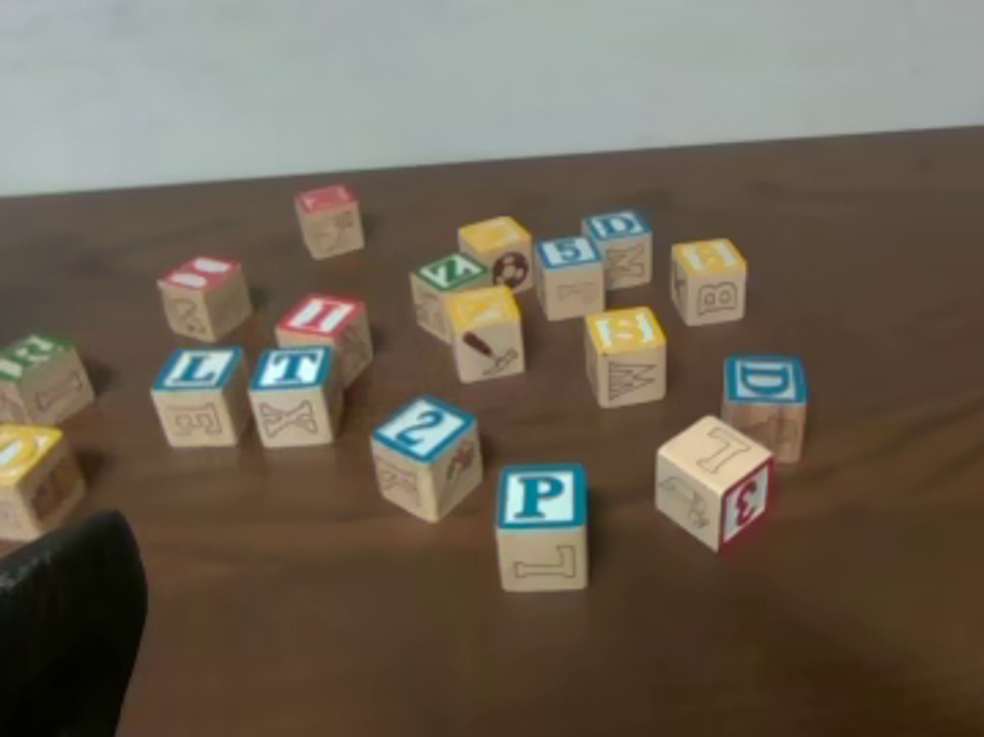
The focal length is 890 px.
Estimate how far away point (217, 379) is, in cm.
36.2
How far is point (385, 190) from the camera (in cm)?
58.7
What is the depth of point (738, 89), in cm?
61.9
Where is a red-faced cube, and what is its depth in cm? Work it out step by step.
Position in the image: (327, 321)
Opposite edges: (294, 308), (371, 355)
Apparent span = sqrt((371 - 294)^2 + (355 - 308)^2) = 90 px
Actual span: about 4.1 cm
Depth = focal length * actual span / apparent span = 890 * 4.1 / 90 = 40.5 cm
